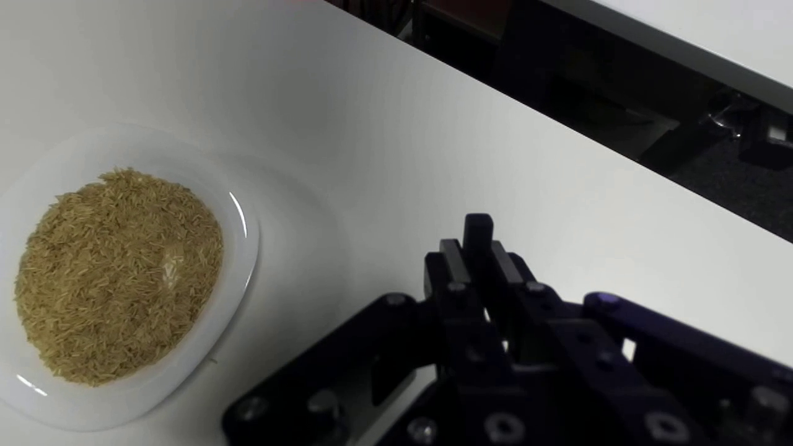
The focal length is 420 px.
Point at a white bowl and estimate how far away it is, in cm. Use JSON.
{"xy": [70, 406], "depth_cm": 28.8}
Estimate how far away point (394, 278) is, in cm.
33.4
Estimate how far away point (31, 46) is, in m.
0.42
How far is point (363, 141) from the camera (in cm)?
37.0
